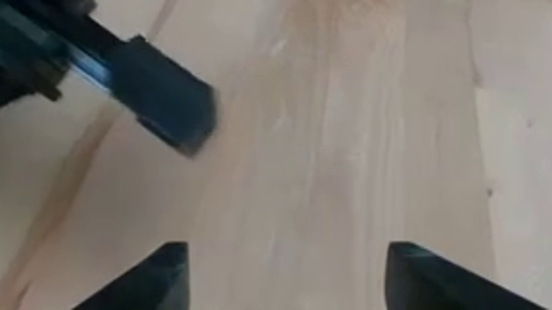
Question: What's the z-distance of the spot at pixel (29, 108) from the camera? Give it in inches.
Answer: 9.9 inches

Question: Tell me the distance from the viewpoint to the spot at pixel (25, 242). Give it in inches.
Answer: 8.3 inches

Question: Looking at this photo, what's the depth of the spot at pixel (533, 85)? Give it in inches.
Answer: 16.6 inches

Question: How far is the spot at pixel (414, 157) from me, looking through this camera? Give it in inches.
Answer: 12.8 inches

